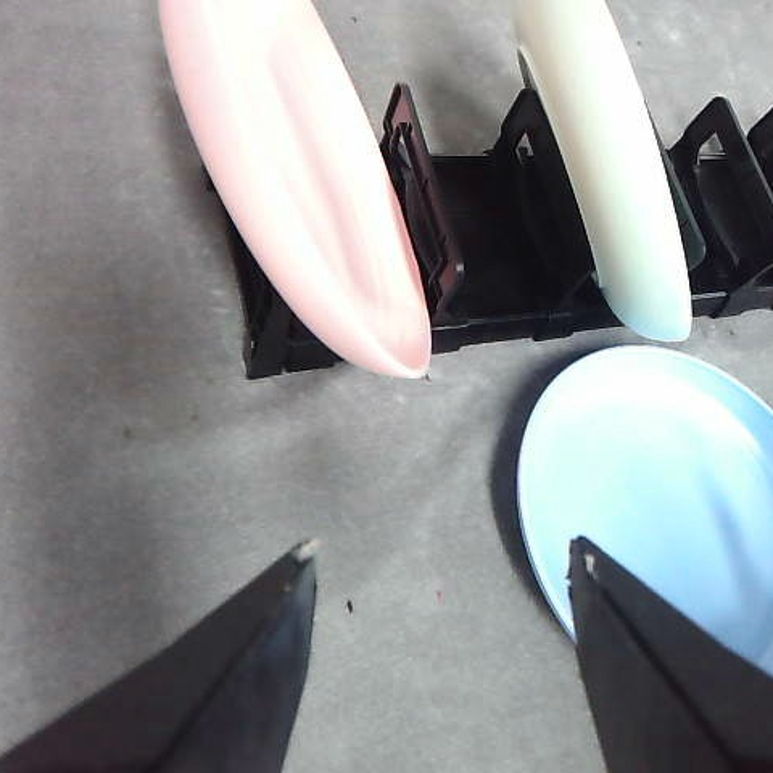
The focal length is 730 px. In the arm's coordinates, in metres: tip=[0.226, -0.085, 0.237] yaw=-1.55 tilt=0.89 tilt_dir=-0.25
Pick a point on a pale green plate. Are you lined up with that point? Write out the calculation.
Pale green plate: at (609, 179)
Going straight down, the gripper lands at: (281, 692)
Gap right in the image ≈ 0.093 m
Gap up in the image ≈ 0.181 m
Image right, in the arm's axes = (cos(yaw), sin(yaw)) = (cos(-1.55), sin(-1.55)) = (0.021, -1.000)
Image up, in the arm's axes = (-sin(yaw), cos(yaw)) = (1.000, 0.021)
Move = gap right × image right + gap up × image up = 0.093 × (0.021, -1.000) + 0.181 × (1.000, 0.021) = (0.183, -0.089) m
Target = tip + move = (0.226, -0.085) + (0.183, -0.089) = (0.409, -0.174) m
Length of the move = √(0.183² + (-0.089)²) = 0.203 m
Lined up (within 0.02 m)? 0.203 ≥ 0.02, so no
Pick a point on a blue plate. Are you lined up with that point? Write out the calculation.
Blue plate: at (690, 485)
Going straight down, the gripper lands at: (281, 692)
Gap right in the image ≈ 0.217 m
Gap up in the image ≈ 0.115 m
Image right, in the arm's axes = (cos(yaw), sin(yaw)) = (cos(-1.55), sin(-1.55)) = (0.021, -1.000)
Image up, in the arm's axes = (-sin(yaw), cos(yaw)) = (1.000, 0.021)
Move = gap right × image right + gap up × image up = 0.217 × (0.021, -1.000) + 0.115 × (1.000, 0.021) = (0.120, -0.215) m
Target = tip + move = (0.226, -0.085) + (0.120, -0.215) = (0.346, -0.300) m
Length of the move = √(0.120² + (-0.215)²) = 0.246 m
Lined up (within 0.02 m)? 0.246 ≥ 0.02, so no
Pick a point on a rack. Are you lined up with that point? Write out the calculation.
Rack: at (480, 226)
Going straight down, the gripper lands at: (281, 692)
Gap right in the image ≈ 0.083 m
Gap up in the image ≈ 0.247 m
Image right, in the arm's axes = (cos(yaw), sin(yaw)) = (cos(-1.55), sin(-1.55)) = (0.021, -1.000)
Image up, in the arm's axes = (-sin(yaw), cos(yaw)) = (1.000, 0.021)
Move = gap right × image right + gap up × image up = 0.083 × (0.021, -1.000) + 0.247 × (1.000, 0.021) = (0.249, -0.078) m
Target = tip + move = (0.226, -0.085) + (0.249, -0.078) = (0.475, -0.163) m
Length of the move = √(0.249² + (-0.078)²) = 0.261 m
Lined up (within 0.02 m)? 0.261 ≥ 0.02, so no
